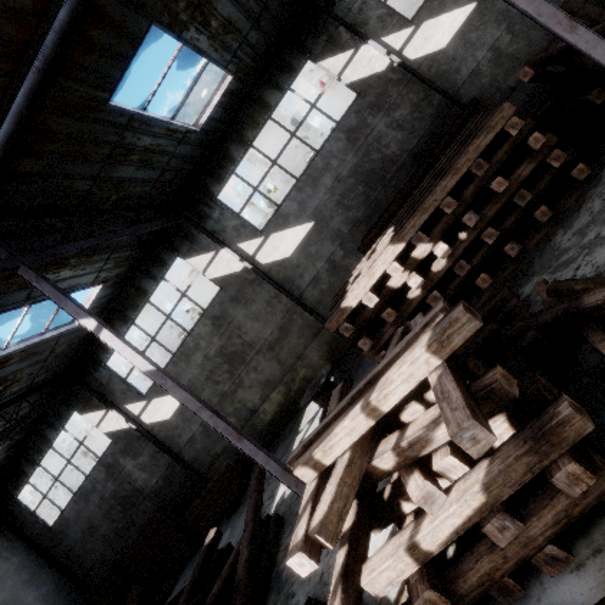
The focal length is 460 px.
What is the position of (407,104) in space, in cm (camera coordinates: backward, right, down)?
(-1363, 321, -613)

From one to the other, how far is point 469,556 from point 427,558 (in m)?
0.36

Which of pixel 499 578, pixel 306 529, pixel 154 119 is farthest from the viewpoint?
pixel 154 119

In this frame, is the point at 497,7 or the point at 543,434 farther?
the point at 497,7

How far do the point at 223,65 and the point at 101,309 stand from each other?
9.82m

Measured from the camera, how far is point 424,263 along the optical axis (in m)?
9.89

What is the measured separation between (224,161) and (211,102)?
2339 millimetres

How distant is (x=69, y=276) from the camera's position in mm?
13007

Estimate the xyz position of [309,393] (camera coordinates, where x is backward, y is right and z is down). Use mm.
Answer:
(-13597, 161, 2480)

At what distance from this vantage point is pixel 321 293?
15.8 m

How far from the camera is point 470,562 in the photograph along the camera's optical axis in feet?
14.8

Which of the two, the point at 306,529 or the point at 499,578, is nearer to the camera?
the point at 499,578

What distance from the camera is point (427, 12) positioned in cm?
1278

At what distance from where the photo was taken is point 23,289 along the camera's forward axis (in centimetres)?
1149

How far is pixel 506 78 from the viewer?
13.1 m

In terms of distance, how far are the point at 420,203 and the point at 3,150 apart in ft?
25.3

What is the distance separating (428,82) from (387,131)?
5.97 ft

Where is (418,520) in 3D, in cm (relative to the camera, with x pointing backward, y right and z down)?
(-470, 107, 200)

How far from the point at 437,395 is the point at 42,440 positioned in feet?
65.2

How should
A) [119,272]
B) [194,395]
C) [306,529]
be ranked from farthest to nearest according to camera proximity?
[119,272] > [194,395] > [306,529]

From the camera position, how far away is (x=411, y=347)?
4763mm

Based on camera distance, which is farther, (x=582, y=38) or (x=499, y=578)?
(x=582, y=38)

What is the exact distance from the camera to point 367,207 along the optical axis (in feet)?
48.3
